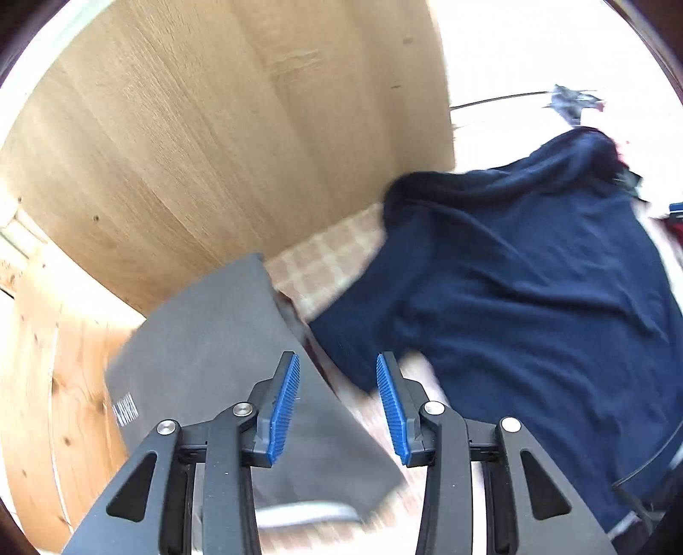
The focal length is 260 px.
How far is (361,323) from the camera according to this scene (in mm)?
222

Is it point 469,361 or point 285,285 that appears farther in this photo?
point 285,285

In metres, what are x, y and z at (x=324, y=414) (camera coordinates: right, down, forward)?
(-0.008, 0.074, 0.143)

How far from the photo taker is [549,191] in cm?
21.8

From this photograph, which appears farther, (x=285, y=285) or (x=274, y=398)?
(x=285, y=285)

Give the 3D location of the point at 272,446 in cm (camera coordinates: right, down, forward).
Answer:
(-1.8, 4.4, 6.3)

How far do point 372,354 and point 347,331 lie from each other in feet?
0.098

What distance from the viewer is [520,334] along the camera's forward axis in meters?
0.178

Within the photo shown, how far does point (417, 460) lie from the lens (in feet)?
0.200

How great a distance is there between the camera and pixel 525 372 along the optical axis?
164 millimetres

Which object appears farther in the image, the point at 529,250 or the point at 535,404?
the point at 529,250

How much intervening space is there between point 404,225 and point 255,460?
22.9cm

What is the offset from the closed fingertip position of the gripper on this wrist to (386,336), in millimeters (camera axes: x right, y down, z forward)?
(41, 5, 82)

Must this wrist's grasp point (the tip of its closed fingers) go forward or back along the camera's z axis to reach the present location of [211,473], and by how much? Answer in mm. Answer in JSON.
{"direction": "back", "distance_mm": 84}

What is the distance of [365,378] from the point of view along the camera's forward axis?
0.206m

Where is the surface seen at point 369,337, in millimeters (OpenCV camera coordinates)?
(27, 40, 215)

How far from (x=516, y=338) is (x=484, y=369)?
39 mm

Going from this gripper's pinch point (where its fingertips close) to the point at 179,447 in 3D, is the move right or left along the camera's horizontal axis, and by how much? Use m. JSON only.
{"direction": "left", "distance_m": 0.047}

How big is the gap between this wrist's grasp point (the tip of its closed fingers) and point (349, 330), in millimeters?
93

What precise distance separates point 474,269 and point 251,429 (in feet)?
0.688

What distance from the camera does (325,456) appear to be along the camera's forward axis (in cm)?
13.3

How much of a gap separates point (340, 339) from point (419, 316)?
7.0 cm

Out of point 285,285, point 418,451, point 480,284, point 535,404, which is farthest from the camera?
point 285,285

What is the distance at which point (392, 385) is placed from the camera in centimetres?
8.7

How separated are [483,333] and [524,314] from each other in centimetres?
4.3

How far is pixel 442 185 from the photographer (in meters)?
0.240

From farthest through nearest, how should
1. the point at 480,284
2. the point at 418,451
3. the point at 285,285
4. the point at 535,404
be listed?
the point at 285,285 → the point at 480,284 → the point at 535,404 → the point at 418,451
